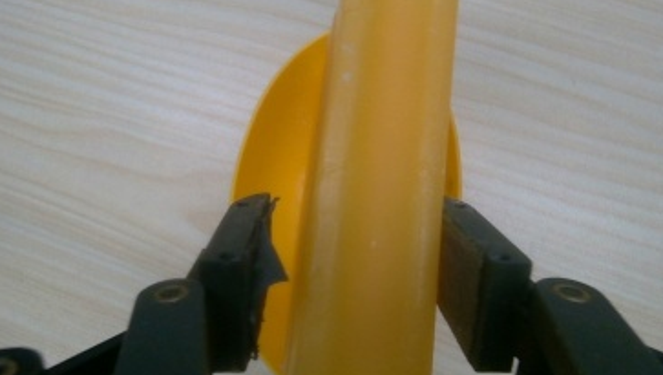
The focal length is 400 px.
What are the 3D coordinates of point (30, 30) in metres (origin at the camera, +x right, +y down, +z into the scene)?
(-0.161, -0.084, 0.205)

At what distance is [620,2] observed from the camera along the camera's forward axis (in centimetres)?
19.5

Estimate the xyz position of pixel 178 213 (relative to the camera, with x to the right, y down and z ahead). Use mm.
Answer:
(-75, 13, 191)

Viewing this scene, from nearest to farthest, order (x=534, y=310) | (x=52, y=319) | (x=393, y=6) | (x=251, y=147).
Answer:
(x=534, y=310), (x=393, y=6), (x=251, y=147), (x=52, y=319)

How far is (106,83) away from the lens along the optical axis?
0.20 metres

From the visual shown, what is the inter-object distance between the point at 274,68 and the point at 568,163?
0.14 m

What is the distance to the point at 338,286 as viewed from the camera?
8.2 centimetres

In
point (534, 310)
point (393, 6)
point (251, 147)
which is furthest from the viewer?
point (251, 147)

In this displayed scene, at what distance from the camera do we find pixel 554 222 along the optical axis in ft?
0.60

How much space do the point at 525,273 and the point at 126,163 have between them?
0.18m

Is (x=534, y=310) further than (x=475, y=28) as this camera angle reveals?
No

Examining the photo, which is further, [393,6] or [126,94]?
[126,94]

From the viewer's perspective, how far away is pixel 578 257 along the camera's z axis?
182mm

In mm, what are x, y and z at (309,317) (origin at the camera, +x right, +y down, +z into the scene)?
(-5, 28, 84)

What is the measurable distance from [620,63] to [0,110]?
0.31m

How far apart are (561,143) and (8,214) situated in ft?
0.90

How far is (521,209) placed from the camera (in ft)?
0.61

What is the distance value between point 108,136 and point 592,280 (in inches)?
9.44

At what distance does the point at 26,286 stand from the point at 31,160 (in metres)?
0.06

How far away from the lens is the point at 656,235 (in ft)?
0.60

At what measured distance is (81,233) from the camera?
191 mm

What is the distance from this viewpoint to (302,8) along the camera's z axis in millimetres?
200

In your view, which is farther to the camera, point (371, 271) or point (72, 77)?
point (72, 77)
